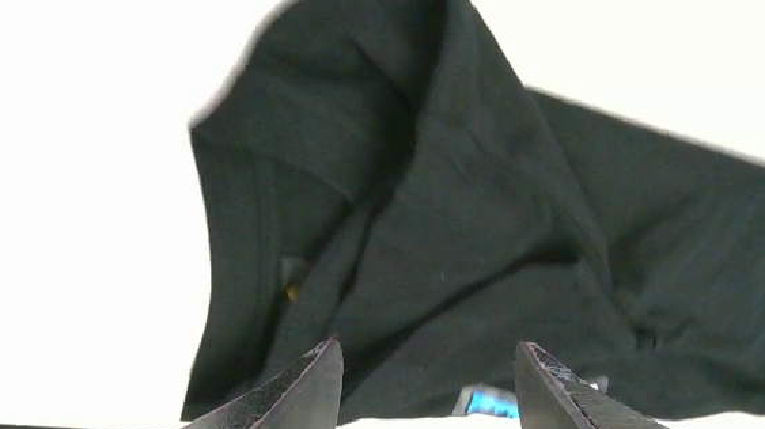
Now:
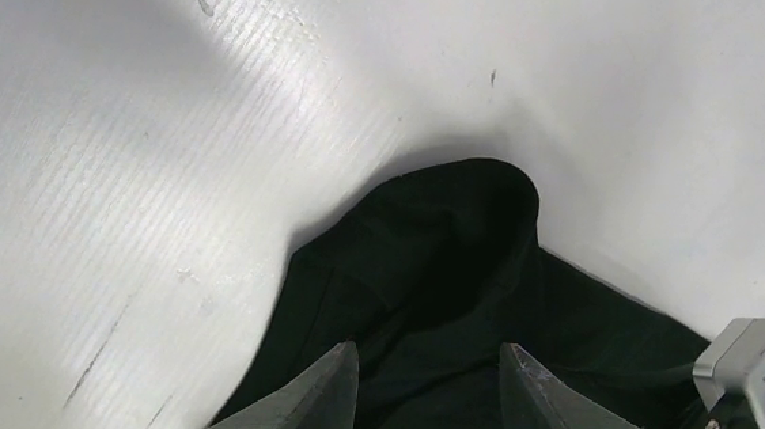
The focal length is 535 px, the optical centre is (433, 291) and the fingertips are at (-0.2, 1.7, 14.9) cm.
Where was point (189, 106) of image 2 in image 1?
out of view
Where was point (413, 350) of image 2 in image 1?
[395, 248]
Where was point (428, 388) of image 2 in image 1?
[450, 304]
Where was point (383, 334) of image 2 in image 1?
[350, 233]
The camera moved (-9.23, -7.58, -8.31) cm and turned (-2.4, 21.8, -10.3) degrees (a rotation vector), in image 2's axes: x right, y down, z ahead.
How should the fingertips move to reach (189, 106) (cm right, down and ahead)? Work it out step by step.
In image 1: out of view, so can't triangulate
Depth ≈ 18.9 cm
Right of the camera = (x - centre x) · depth / focal length = (189 - 433) · 18.9 / 535 = -8.6 cm
Down from the camera = (y - centre y) · depth / focal length = (106 - 291) · 18.9 / 535 = -6.5 cm
From the fingertips = (right, down, depth) - fingertips = (-8.6, -6.5, 18.9) - (-0.2, 1.7, 14.9) = (-8.4, -8.2, 4.0) cm
Would the fingertips close on that exact spot? no
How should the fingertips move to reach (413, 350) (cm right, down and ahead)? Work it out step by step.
In image 1: (395, 248)
Lens distortion: small
With the camera's turn undone = (395, 248) rotated by (2.4, -21.8, 10.3) degrees = (186, 193)
Shift in x = 186 - 413 = -227 px
Pixels from centre = 186 - 433 = -247 px
Depth = (focal length · move right - pixels from centre · move ahead) / shift = (535 · (-9.23) - (-247) · (-8.31)) / (-227) = (-4938.05 - 2052.57) / (-227) = -6990.62 / (-227) = 30.8 cm
Right of the camera = (x - centre x) · depth / focal length = (413 - 433) · 30.8 / 535 = -1.2 cm
Down from the camera = (y - centre y) · depth / focal length = (350 - 291) · 30.8 / 535 = 3.4 cm
From the fingertips = (right, down, depth) - fingertips = (-1.2, 3.4, 30.8) - (-0.2, 1.7, 14.9) = (-1.0, 1.7, 15.9) cm
Would the fingertips close on that exact spot? no
